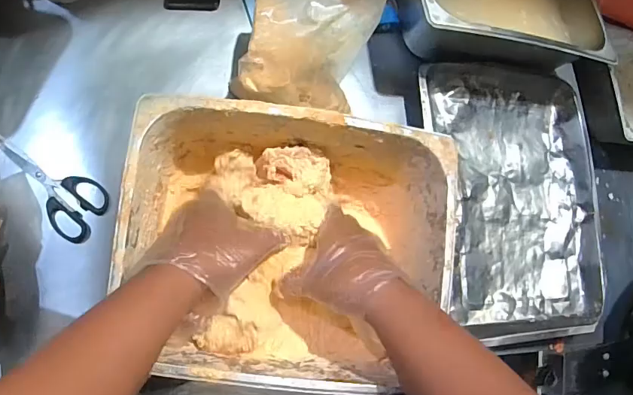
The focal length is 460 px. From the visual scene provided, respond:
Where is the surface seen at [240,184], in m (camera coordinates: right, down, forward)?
(-0.081, -0.015, 0.490)

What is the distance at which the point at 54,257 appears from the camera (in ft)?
1.644

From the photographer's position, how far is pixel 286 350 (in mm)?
477

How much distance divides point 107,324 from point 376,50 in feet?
1.717

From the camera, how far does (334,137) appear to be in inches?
18.99

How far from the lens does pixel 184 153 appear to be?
0.510m

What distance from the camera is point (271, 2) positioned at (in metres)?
0.506

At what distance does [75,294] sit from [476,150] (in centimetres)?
57.3

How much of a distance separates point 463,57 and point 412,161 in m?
0.255

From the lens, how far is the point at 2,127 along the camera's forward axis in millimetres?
519

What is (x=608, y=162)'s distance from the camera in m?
0.950

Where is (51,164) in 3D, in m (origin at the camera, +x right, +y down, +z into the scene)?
(-0.334, -0.053, 0.523)

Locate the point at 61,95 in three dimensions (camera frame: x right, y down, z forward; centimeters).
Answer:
(-33.6, -15.2, 54.9)

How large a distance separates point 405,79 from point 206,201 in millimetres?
356

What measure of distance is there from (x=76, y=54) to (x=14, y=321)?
1.237 feet

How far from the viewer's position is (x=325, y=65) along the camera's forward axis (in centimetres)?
53.2

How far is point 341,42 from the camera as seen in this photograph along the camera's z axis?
0.509 m

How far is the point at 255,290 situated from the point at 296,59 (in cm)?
26.3
